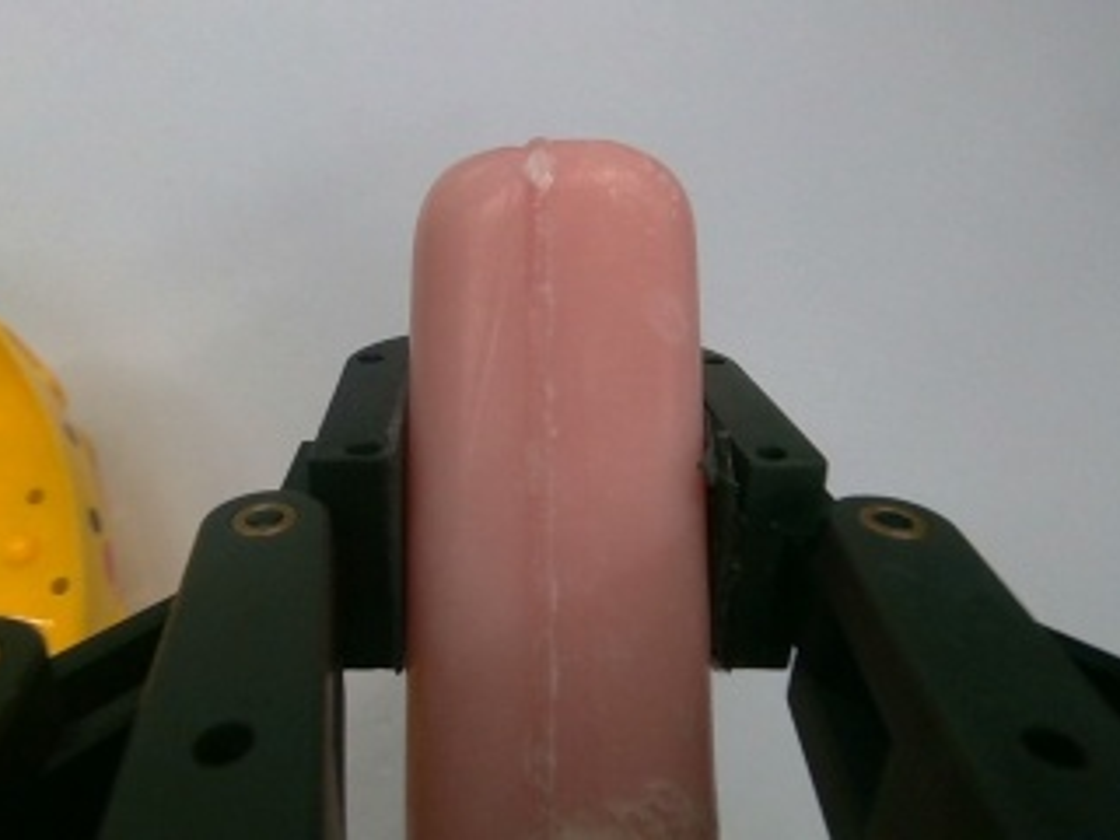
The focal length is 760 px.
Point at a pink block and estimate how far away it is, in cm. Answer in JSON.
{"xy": [561, 750], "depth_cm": 7.2}
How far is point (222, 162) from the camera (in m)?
0.253
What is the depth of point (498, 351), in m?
0.077
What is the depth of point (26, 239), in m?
0.236
